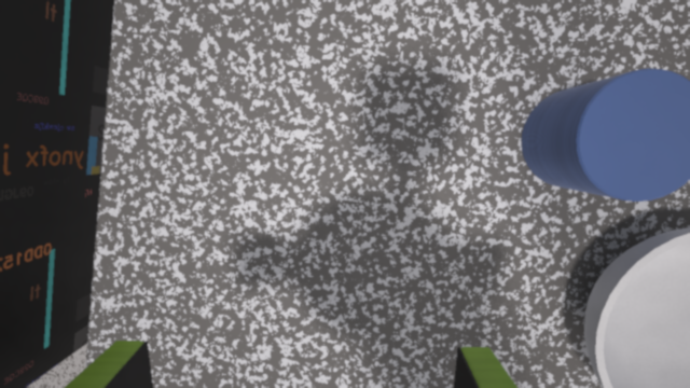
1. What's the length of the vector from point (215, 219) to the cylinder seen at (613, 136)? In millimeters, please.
164 mm.
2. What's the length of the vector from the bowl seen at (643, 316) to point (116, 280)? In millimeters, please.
252 mm.
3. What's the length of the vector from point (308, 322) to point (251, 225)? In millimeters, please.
56 mm.
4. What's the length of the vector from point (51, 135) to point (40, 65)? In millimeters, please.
79 mm.
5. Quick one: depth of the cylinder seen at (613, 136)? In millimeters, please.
119 mm.
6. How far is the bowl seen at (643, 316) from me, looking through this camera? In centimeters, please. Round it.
17 cm.
